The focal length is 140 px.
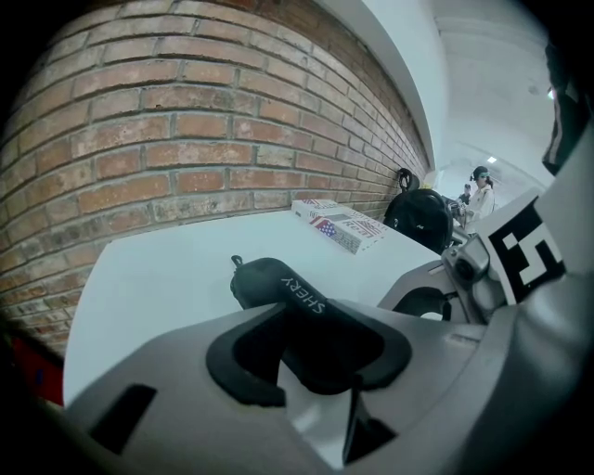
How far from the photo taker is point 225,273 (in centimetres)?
19.3

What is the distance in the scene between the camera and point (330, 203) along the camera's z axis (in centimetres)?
47.2

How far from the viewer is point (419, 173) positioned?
1.44 meters

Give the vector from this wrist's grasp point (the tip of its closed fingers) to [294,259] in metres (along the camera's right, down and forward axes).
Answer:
(-0.019, -0.010, 0.141)

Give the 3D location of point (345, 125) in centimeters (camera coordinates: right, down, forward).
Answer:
(16.4, -40.1, 42.1)

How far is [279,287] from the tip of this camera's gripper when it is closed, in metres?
0.03

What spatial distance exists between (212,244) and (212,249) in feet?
0.05

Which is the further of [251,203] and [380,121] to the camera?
[380,121]

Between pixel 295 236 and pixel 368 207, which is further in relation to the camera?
pixel 368 207

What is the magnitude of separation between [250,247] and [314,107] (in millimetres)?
424

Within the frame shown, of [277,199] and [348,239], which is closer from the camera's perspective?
[348,239]

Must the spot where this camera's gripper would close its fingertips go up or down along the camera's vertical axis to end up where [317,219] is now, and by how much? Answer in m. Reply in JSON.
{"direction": "up", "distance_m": 0.095}

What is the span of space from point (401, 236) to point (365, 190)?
1.240ft

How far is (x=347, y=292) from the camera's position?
20.1 centimetres

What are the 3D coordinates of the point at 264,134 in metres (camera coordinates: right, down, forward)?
(-0.089, -0.248, 0.293)

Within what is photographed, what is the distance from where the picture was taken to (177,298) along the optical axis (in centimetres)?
13.6

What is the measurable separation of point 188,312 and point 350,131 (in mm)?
667

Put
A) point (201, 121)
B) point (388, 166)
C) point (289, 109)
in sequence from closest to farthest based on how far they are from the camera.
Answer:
point (201, 121)
point (289, 109)
point (388, 166)

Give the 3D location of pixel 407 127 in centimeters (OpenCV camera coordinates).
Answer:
(77.8, -78.6, 71.5)

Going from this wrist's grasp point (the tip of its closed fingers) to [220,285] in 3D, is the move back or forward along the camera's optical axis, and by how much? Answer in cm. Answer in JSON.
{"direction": "forward", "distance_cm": 6.3}

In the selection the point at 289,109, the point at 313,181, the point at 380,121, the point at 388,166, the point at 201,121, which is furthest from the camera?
the point at 388,166

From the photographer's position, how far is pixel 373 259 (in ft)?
0.94

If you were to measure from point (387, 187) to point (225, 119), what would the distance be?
1.04 meters

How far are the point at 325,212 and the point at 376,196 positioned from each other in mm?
646

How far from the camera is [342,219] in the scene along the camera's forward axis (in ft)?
1.19

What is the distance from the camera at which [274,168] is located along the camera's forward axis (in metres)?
0.36

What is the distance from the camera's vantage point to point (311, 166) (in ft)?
1.40
